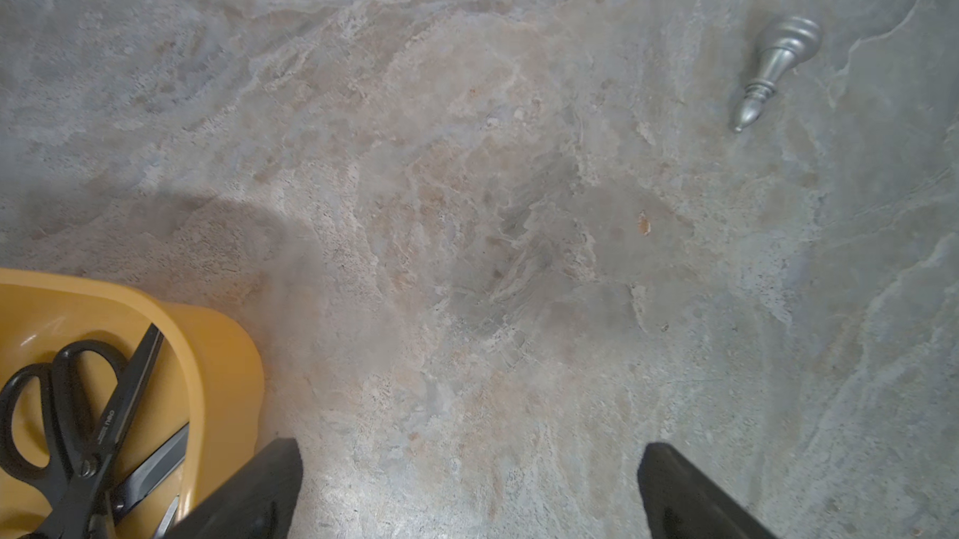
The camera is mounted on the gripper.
(1) Would a move to the left bring the gripper in line with the scissors? Return JSON.
Solution: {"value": true}
(2) Distance from the jaw tips to the scissors along the approach axis? In centimetres, please. Return JSON.
Solution: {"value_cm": 4.3}
